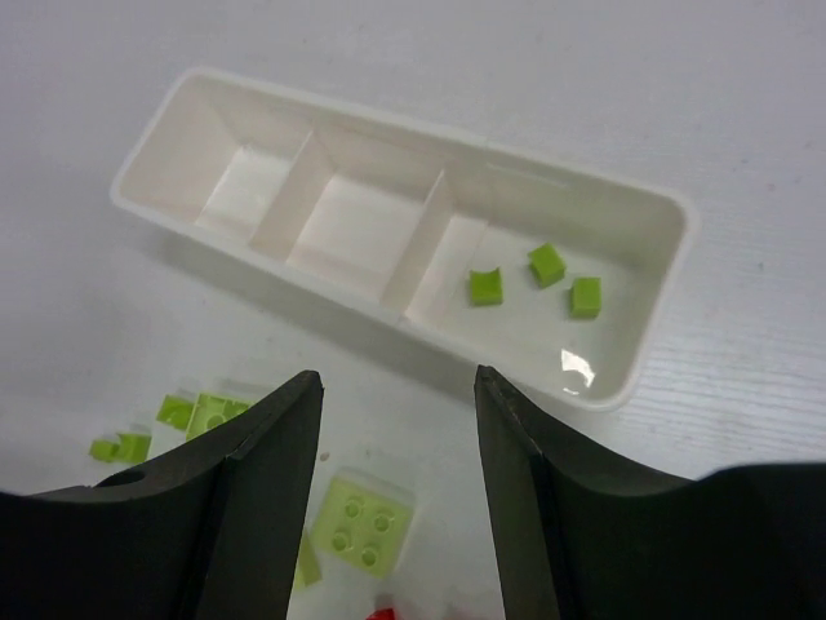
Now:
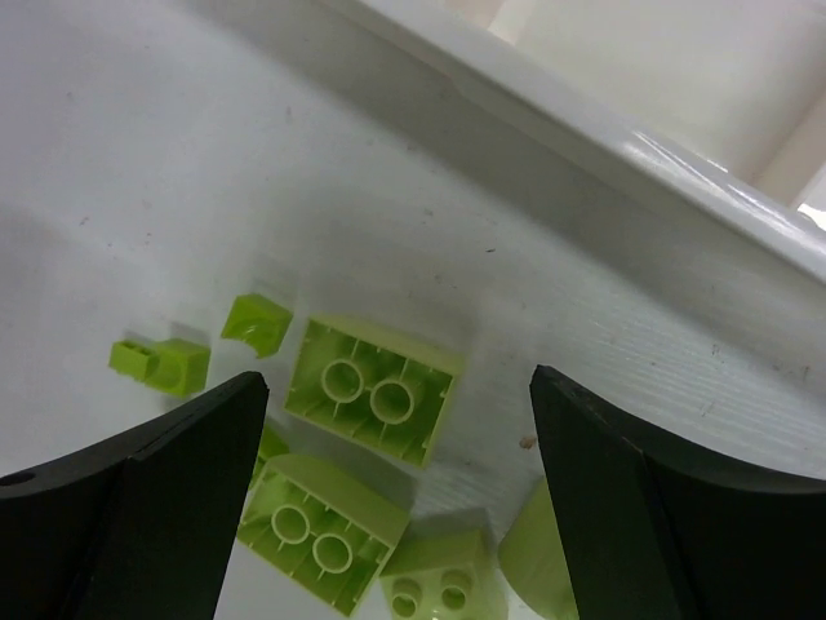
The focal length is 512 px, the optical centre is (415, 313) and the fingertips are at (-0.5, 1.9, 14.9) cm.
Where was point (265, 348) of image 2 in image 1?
[181, 424]
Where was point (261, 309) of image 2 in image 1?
[178, 399]
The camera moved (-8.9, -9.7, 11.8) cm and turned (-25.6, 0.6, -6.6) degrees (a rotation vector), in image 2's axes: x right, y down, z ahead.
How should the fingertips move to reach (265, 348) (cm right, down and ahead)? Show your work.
In image 1: (181, 424)
Lens distortion: small
With the camera's turn undone = (181, 424) rotated by (25.6, -0.6, 6.6) degrees = (173, 163)
Disparity in y = 163 - 348 = -185 px
Pixels from centre = 163 - 313 = -150 px
Depth = (focal length * move down - pixels from centre * move ahead) / disparity = (512 * (-9.7) - (-150) * 11.8) / (-185) = (-4966.4 - (-1770)) / (-185) = -3196.4 / (-185) = 17.3 cm
Right of the camera = (x - centre x) * depth / focal length = (265 - 415) * 17.3 / 512 = -5.1 cm
Down from the camera = (y - centre y) * depth / focal length = (348 - 313) * 17.3 / 512 = 1.2 cm
From the fingertips = (right, down, depth) - fingertips = (-5.1, 1.2, 17.3) - (-0.5, 1.9, 14.9) = (-4.6, -0.7, 2.4) cm
Would the fingertips close on that exact spot? no
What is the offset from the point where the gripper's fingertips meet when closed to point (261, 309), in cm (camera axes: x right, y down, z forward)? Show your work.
In image 1: (178, 399)
Lens distortion: small
With the camera's turn undone = (178, 399) rotated by (25.6, -0.6, 6.6) degrees = (167, 136)
Disparity in y = 136 - 309 = -173 px
Pixels from centre = 136 - 313 = -177 px
Depth = (focal length * move down - pixels from centre * move ahead) / disparity = (512 * (-9.7) - (-177) * 11.8) / (-173) = (-4966.4 - (-2088.6)) / (-173) = -2877.8 / (-173) = 16.6 cm
Right of the camera = (x - centre x) * depth / focal length = (261 - 415) * 16.6 / 512 = -5.0 cm
Down from the camera = (y - centre y) * depth / focal length = (309 - 313) * 16.6 / 512 = -0.1 cm
From the fingertips = (right, down, depth) - fingertips = (-5.0, -0.1, 16.6) - (-0.5, 1.9, 14.9) = (-4.5, -2.0, 1.7) cm
Would the fingertips close on that exact spot? no
